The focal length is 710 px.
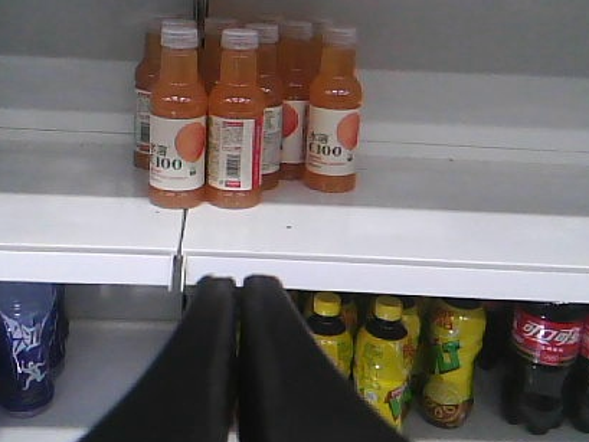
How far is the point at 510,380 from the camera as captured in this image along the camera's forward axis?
3.153 feet

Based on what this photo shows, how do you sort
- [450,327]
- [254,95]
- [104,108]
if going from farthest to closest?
1. [104,108]
2. [450,327]
3. [254,95]

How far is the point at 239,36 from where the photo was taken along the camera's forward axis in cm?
74.6

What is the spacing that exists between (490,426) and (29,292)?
603mm

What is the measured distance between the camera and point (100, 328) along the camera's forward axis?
1.083 meters

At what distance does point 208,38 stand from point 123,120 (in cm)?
23.8

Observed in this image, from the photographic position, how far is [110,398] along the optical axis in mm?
950

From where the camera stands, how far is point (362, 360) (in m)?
0.837

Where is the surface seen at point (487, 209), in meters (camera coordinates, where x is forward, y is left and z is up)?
(0.861, -0.224, 0.015)

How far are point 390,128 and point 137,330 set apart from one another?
484mm

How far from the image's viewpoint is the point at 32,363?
885mm

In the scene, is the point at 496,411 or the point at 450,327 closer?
the point at 450,327

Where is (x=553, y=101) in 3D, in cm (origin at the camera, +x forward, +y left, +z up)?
(102.2, -36.0, 16.8)

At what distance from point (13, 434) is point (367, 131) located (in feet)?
1.979

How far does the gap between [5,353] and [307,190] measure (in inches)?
16.31

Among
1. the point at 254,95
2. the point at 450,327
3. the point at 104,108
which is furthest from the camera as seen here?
the point at 104,108

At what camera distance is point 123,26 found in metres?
0.931

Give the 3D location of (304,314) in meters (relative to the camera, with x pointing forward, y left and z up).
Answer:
(0.832, -0.010, -0.106)

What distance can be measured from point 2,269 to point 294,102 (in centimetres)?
38.6

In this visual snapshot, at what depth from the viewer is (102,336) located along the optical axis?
106.7cm

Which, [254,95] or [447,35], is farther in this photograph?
[447,35]

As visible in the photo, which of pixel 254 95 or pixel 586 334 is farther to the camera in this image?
pixel 586 334

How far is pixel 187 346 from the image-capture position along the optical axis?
9.3 centimetres
